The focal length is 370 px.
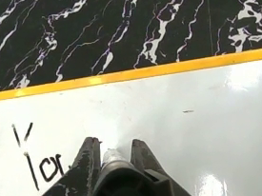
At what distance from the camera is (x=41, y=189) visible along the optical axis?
9.76 inches

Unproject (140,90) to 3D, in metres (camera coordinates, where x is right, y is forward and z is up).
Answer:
(0.005, 0.214, 0.004)

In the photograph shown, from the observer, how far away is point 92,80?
0.23 m

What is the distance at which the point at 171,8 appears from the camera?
474mm

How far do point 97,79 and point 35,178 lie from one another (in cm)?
8.3

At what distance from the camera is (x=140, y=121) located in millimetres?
216

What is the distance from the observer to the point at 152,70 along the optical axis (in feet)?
0.69

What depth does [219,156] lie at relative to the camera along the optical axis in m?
0.20

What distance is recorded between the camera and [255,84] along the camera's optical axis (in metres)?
0.19

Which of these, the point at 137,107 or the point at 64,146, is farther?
the point at 64,146

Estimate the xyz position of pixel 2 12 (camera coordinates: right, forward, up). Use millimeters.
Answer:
(-212, 612, 140)

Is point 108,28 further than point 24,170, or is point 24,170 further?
point 108,28

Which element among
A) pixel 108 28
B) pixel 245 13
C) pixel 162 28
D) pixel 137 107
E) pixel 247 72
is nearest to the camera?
pixel 247 72

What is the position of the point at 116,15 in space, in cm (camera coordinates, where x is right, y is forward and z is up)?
(-1.9, 50.5, 11.1)

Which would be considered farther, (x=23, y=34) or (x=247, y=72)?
(x=23, y=34)

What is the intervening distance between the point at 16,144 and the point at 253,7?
0.31 metres

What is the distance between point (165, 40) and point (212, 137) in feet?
0.88

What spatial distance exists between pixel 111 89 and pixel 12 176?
0.325 feet

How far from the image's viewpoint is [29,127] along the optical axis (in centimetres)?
24.7

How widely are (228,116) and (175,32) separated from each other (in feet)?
0.89

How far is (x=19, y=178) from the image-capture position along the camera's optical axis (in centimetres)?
25.4

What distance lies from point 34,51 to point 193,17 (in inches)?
9.04

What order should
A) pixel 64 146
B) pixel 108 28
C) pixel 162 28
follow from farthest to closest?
pixel 108 28, pixel 162 28, pixel 64 146
